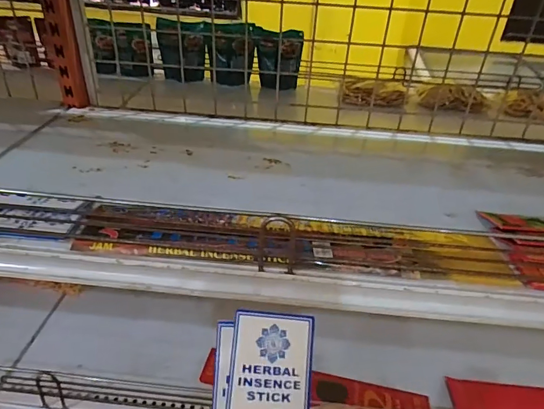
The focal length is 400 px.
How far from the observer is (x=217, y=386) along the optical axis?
26.8 cm

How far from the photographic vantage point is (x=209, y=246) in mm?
352

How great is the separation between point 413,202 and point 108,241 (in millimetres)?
321

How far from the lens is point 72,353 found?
575 millimetres

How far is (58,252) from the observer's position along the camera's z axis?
355 mm

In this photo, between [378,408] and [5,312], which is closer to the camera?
[378,408]

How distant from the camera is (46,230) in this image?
0.365 metres

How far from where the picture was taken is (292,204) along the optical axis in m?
0.432

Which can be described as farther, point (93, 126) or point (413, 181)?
point (93, 126)

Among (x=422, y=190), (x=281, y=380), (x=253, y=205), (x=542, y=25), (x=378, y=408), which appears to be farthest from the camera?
(x=542, y=25)

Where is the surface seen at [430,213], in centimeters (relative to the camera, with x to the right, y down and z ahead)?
(17.2, 1.0, 43.3)

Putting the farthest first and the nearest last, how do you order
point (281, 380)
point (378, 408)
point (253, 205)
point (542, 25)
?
1. point (542, 25)
2. point (378, 408)
3. point (253, 205)
4. point (281, 380)

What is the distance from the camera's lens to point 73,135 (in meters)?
0.558

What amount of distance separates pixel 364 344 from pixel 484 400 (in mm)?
169

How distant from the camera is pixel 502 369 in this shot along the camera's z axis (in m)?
0.609

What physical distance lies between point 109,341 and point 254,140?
1.202 feet

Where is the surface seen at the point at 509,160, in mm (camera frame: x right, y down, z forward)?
(322, -60, 541)

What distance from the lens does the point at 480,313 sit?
341mm

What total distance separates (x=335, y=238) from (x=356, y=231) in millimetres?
23

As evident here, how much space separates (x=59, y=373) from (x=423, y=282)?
1.584 ft

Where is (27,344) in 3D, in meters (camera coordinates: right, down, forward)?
(-0.356, 0.204, 0.583)

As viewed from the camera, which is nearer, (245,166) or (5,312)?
(245,166)

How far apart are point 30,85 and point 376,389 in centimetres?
72.6
